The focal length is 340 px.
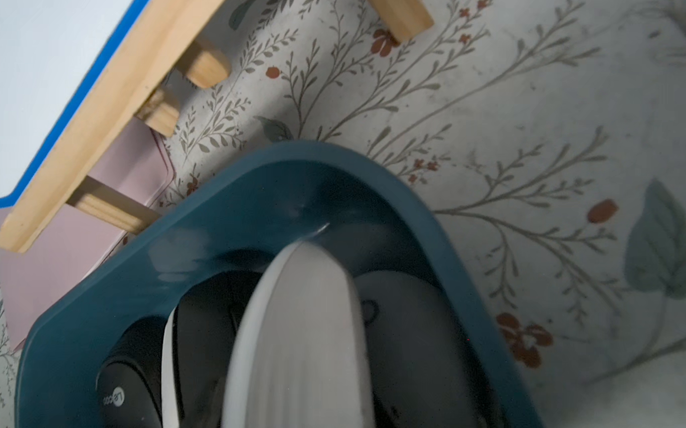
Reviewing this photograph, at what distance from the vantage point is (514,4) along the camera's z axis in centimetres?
14.1

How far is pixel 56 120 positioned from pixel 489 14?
0.179m

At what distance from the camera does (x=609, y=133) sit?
0.127 m

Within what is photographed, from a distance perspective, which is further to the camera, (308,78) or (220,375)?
(308,78)

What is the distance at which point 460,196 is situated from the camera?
0.145 meters

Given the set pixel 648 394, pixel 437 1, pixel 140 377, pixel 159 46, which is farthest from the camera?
pixel 140 377

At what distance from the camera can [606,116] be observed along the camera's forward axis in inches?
5.04

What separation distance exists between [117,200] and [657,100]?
23.2 centimetres

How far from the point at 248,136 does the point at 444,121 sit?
0.353 feet

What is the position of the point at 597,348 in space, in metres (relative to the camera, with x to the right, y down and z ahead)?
(0.081, 0.041, 0.125)

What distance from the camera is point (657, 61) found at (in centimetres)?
12.4

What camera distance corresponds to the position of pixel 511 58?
0.140m

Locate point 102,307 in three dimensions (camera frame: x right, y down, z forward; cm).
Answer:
(-12.1, 4.4, 15.4)

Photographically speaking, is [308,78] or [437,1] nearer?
[437,1]

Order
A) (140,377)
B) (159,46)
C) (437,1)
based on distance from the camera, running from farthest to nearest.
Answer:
1. (140,377)
2. (437,1)
3. (159,46)

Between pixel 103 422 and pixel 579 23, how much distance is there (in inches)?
11.42

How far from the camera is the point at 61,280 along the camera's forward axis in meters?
0.252

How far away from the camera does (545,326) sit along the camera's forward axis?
131 millimetres

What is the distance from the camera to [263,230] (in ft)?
0.462

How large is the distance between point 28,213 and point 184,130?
104 millimetres

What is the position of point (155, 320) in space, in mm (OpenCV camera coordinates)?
(-110, 58, 183)

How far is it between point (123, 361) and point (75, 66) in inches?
5.91
